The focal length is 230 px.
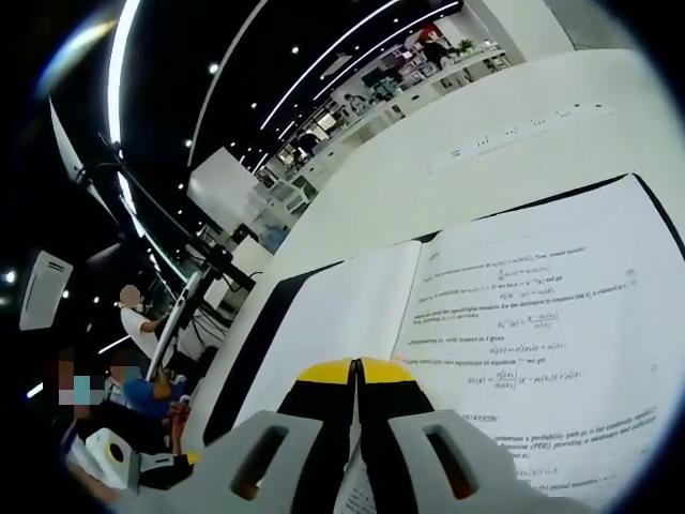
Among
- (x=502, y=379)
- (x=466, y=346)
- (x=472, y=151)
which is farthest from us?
(x=472, y=151)

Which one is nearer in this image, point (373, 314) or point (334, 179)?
point (373, 314)

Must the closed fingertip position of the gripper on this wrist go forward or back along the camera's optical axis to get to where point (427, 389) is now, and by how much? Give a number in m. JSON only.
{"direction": "back", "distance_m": 0.034}

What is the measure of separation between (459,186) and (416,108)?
204.2 centimetres

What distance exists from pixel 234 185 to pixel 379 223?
4.75 m

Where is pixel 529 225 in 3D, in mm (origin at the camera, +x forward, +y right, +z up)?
(104, 106, 22)

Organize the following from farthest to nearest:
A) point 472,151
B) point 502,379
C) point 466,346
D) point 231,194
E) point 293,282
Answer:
point 231,194
point 293,282
point 472,151
point 466,346
point 502,379

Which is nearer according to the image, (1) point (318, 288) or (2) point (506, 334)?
(2) point (506, 334)

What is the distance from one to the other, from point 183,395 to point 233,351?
3.881ft

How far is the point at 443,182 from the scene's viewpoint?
22.6 centimetres

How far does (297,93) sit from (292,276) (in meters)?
5.93

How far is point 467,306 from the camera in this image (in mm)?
106

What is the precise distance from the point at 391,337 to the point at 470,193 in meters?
0.15

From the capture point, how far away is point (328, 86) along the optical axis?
4.61 metres

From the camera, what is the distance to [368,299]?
0.17m

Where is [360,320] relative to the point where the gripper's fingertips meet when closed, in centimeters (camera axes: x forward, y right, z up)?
(3.8, 0.2, 1.8)

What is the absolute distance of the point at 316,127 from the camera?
15.870ft

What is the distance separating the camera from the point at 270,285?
0.42m

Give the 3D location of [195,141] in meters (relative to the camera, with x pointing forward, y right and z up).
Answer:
(2.862, -2.766, 2.126)

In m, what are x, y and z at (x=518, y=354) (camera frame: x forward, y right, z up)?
(0.070, 0.070, -0.039)

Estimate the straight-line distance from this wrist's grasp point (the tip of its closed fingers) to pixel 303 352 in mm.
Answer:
85

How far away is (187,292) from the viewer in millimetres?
344

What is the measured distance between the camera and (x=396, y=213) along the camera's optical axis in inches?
10.07

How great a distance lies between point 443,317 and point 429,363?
0.03 metres

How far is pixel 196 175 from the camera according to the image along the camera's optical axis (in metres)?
3.55

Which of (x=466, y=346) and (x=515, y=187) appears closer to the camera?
(x=466, y=346)

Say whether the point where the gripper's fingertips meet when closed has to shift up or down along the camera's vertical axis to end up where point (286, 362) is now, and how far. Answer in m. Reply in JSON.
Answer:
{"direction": "down", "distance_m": 0.038}
